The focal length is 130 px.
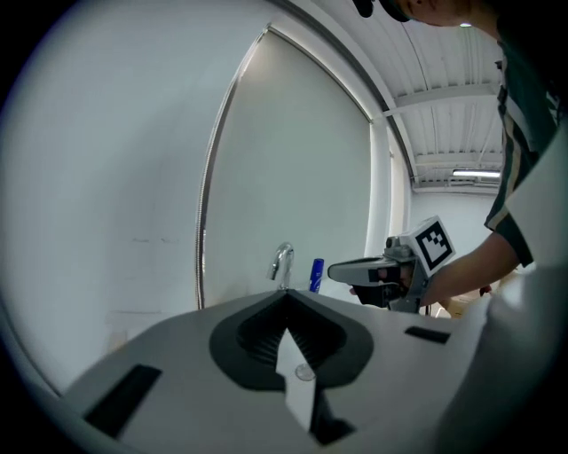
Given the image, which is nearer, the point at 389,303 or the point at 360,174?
the point at 389,303

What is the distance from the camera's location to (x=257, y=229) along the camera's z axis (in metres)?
0.531

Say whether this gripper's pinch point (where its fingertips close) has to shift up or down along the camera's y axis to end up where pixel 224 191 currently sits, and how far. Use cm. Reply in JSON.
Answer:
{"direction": "up", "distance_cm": 18.1}

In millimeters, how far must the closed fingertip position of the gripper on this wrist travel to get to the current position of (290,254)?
254

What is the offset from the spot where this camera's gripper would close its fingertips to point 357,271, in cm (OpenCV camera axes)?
(9.4, 1.0, 6.2)

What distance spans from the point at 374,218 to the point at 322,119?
3.563ft

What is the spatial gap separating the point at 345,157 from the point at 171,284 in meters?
1.213

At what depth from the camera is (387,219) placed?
3.955 ft

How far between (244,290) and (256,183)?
1.430ft

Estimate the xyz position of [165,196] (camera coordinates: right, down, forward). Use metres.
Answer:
(-0.267, -0.069, 0.235)

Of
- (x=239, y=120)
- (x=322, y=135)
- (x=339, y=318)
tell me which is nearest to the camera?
(x=339, y=318)

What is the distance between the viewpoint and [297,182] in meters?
0.640

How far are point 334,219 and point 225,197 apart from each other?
2.248ft

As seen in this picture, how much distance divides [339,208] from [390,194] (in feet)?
2.873

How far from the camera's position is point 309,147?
67.3 cm

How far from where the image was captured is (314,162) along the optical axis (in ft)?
2.320

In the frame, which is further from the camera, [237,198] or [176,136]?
[237,198]

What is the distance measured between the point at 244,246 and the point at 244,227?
0.076m

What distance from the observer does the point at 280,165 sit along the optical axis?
573 millimetres

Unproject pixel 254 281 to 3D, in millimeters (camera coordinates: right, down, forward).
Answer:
(-133, 230, 536)

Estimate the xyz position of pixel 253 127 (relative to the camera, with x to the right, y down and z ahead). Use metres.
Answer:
(-0.133, -0.416, 0.471)

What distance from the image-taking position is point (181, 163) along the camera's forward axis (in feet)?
0.805

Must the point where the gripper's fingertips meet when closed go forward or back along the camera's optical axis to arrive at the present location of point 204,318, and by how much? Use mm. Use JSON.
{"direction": "back", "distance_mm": 52}

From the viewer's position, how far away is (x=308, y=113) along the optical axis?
0.651 m

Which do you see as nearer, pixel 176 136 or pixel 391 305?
pixel 391 305

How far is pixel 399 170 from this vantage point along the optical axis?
6.170ft

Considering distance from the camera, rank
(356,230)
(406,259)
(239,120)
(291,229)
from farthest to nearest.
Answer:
(356,230) → (291,229) → (239,120) → (406,259)
